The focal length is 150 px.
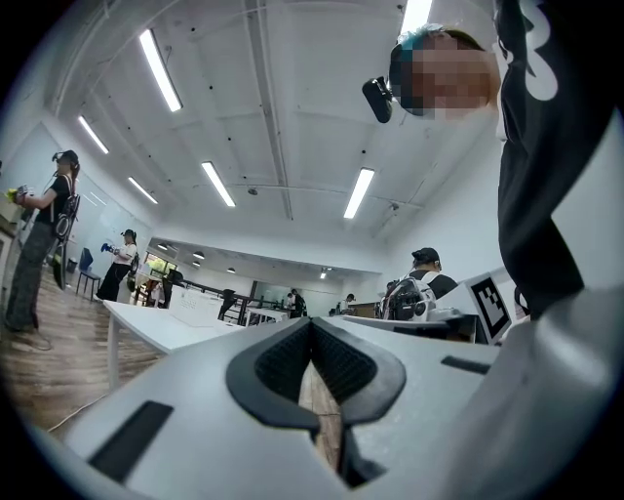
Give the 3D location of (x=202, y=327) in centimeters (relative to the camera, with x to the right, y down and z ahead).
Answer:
(-73.9, 55.7, 80.2)

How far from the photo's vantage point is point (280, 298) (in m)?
5.600

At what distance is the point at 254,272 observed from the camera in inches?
230.31

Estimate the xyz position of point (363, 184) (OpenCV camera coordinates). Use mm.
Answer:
(797, -938, 2039)

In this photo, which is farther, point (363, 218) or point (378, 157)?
point (363, 218)

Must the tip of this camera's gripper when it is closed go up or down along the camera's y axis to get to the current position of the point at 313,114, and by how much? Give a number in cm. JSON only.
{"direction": "up", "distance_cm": 199.0}

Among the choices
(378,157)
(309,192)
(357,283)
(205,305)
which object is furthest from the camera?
(357,283)

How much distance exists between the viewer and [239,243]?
397.8cm

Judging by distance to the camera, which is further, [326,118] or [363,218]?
[363,218]

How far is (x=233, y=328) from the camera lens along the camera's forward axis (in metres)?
1.045

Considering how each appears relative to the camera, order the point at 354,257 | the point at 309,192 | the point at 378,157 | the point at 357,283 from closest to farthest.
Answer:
the point at 378,157, the point at 309,192, the point at 354,257, the point at 357,283

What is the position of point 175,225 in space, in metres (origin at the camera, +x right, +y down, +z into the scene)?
(-4.821, -0.773, 4.186)

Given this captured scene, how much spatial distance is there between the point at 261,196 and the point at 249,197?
1.382 ft

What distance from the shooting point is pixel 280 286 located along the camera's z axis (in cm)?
575.1

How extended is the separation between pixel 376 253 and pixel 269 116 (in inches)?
154.33

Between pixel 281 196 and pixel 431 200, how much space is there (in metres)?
3.259

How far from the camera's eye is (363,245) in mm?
3982

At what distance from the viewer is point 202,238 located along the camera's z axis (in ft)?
13.146

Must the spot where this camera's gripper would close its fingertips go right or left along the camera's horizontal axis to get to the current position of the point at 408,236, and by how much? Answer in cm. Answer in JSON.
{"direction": "right", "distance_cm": 219.0}

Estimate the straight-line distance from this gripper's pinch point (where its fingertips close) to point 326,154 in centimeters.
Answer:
280.3

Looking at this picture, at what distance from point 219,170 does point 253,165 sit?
0.973 metres

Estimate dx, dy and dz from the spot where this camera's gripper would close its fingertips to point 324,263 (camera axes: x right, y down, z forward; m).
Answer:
(0.364, 0.382, 3.710)

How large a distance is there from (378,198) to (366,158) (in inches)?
29.79

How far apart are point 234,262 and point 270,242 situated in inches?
121.72

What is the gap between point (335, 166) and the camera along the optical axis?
2522 mm

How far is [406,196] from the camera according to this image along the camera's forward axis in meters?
2.732
